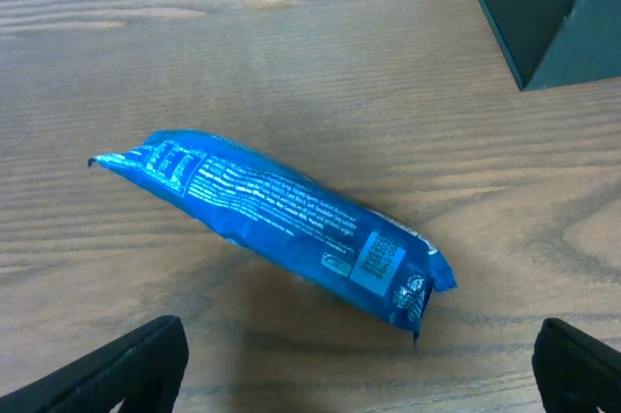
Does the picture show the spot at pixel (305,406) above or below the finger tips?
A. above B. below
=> B
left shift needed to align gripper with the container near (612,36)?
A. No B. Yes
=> A
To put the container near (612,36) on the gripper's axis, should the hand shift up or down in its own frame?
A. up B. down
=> A
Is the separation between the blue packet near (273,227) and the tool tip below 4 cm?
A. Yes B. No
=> B
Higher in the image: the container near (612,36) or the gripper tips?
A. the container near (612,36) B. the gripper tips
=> A
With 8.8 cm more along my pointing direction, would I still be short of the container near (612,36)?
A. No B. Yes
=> B
